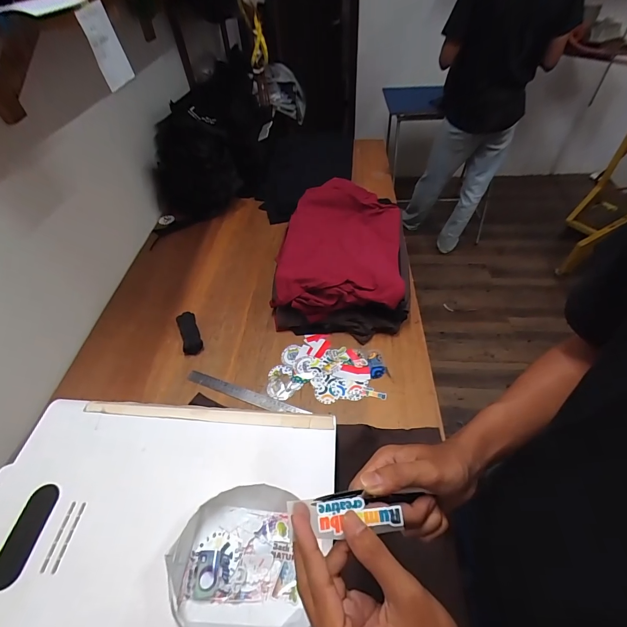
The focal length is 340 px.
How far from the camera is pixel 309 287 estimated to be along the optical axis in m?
0.830

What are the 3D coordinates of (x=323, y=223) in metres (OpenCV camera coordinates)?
(0.033, -0.289, 1.097)

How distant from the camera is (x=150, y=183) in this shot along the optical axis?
3.988 feet

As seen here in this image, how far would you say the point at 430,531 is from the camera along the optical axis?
11.98 inches

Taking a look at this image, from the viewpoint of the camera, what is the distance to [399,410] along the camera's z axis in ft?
2.457

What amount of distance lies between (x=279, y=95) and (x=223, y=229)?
107.4cm

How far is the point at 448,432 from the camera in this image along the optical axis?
1.508 m

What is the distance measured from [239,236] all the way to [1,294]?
25.25 inches

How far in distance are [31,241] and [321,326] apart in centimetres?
73.8

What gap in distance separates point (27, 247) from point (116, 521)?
709 mm

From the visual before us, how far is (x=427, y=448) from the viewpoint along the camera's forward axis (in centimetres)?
33.0

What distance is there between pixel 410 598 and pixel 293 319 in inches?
26.75

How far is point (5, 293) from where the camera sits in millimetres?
847

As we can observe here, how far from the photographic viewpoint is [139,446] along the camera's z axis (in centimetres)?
54.2

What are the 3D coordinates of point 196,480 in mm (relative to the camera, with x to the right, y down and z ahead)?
(-174, 249, 508)

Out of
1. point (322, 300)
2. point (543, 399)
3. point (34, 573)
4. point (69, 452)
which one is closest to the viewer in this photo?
point (543, 399)

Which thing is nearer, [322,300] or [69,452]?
[69,452]

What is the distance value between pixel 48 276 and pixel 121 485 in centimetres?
65.3

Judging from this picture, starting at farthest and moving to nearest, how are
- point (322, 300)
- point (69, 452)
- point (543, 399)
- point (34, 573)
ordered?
point (322, 300), point (69, 452), point (34, 573), point (543, 399)

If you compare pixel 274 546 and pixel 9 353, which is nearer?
pixel 274 546

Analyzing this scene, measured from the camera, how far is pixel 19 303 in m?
0.873

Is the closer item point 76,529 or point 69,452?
point 76,529

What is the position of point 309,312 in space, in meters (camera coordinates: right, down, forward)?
(-0.011, -0.003, 0.862)
